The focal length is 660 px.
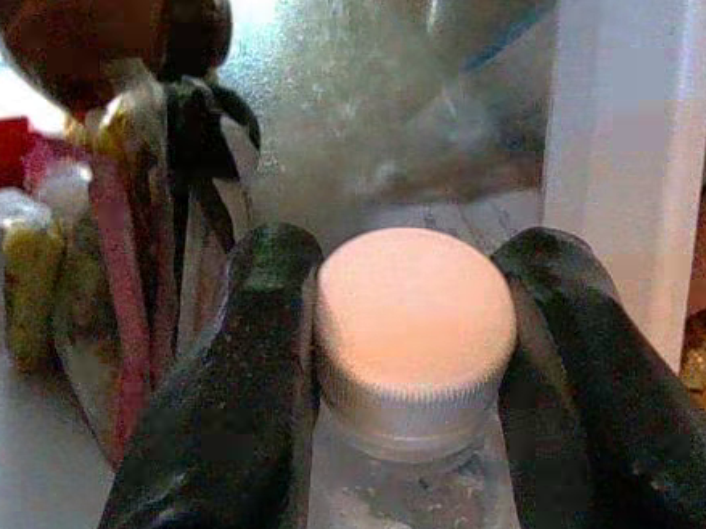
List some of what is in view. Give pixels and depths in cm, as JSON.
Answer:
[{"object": "pale round cap", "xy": [415, 323], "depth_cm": 8.5}]

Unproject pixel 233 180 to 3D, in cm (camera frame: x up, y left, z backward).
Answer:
(4.3, 6.1, -33.2)

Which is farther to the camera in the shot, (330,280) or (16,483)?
(16,483)

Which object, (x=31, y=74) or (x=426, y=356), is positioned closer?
(x=426, y=356)

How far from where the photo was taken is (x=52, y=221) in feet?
1.18

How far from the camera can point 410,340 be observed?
0.274ft

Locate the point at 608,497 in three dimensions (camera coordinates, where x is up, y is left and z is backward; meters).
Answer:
(-0.022, -0.024, -0.062)

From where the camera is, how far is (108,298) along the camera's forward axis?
363 millimetres

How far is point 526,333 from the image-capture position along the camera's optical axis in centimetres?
8.3

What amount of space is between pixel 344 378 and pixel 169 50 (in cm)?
31.1

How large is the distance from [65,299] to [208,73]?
0.507ft

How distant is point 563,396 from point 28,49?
0.30 meters

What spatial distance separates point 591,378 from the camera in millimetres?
67

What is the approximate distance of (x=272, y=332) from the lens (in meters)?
0.07

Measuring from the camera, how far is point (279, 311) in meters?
0.08

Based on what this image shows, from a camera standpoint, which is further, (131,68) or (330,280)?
(131,68)

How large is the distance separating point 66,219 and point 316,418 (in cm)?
31.7

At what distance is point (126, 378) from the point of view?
342 mm
